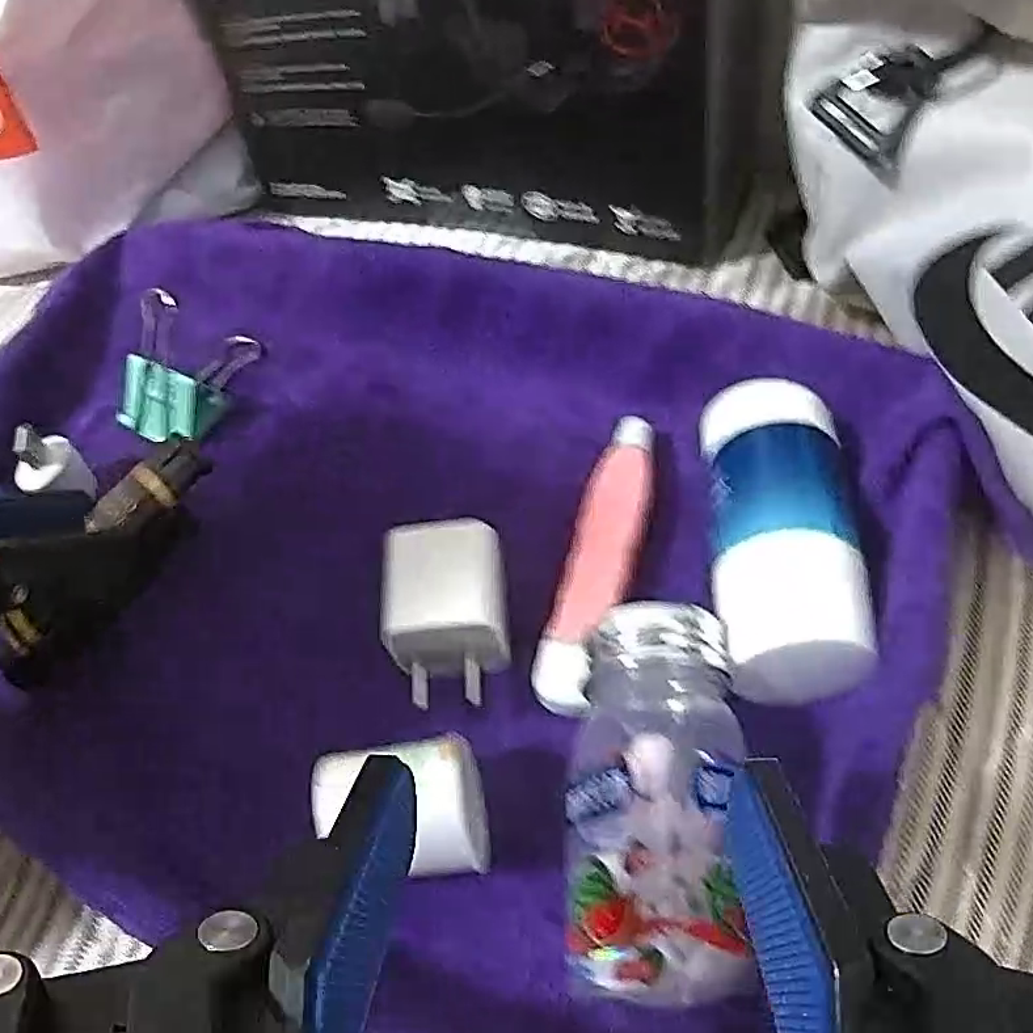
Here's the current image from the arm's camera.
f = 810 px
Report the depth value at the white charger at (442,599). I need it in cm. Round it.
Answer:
18cm
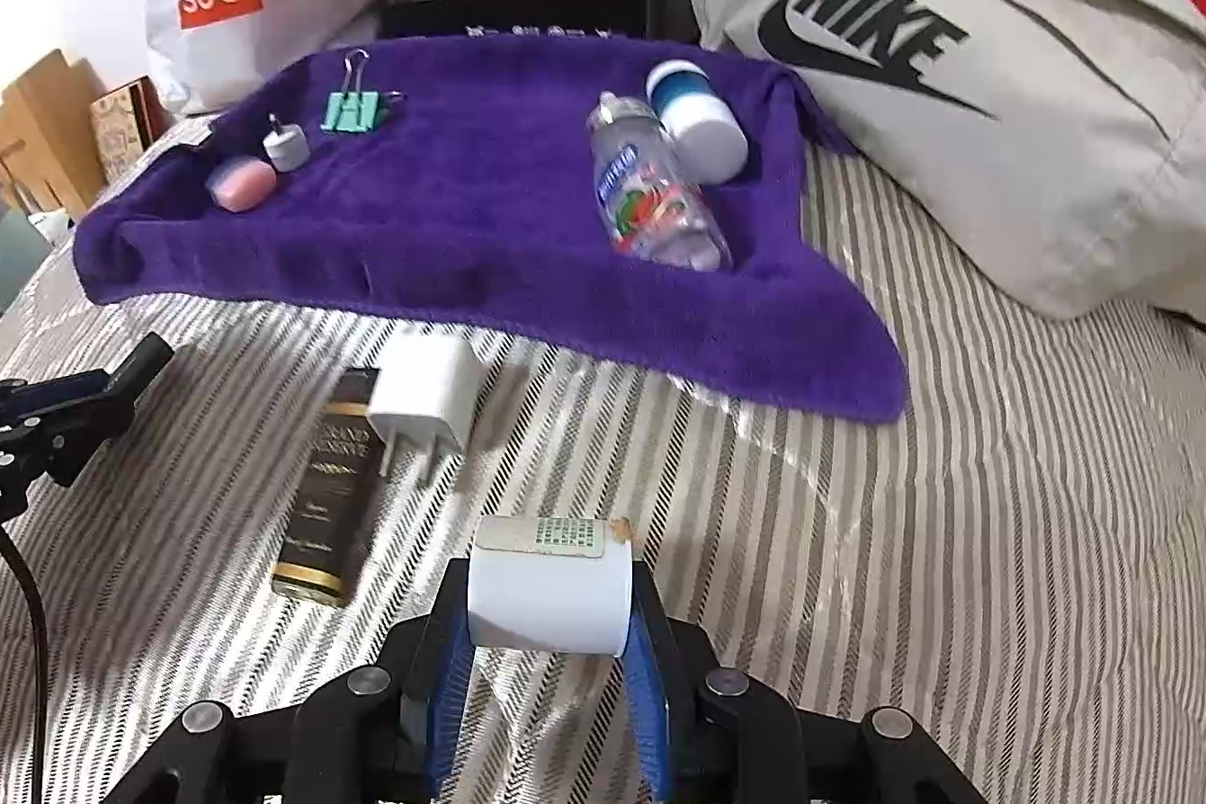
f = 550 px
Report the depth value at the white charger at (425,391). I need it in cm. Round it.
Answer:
15cm
